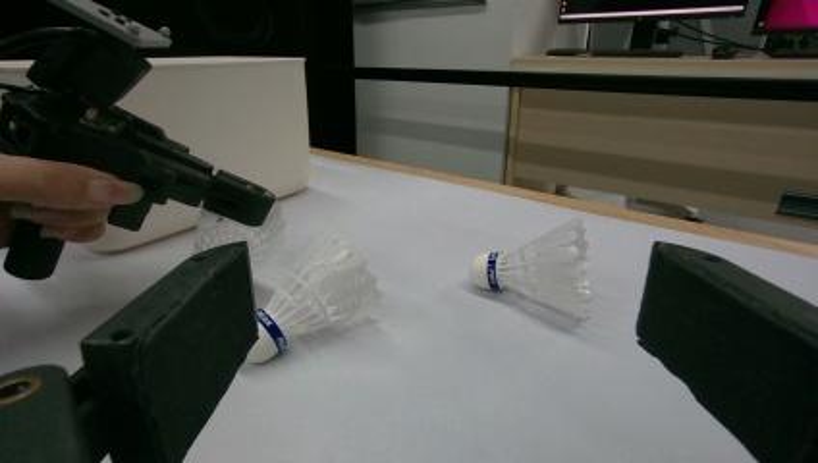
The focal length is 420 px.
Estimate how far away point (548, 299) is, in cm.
25.8
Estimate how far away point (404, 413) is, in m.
0.194
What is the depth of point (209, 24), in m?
1.301
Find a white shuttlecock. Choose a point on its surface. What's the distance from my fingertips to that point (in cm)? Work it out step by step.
Where the fingertips would meet: at (441, 255), depth: about 11.2 cm
White shuttlecock: at (541, 271), depth: about 25.4 cm
Forward = object depth - fingertip depth = 25.4 - 11.2 = 14.2 cm
Right of the fingertips: about 7.2 cm
Down from the fingertips: about 1.8 cm
Straight-line distance = sqrt(forward^2 + right^2 + down^2) = sqrt(14.2^2 + 7.2^2 + 1.8^2) = 16.0 cm
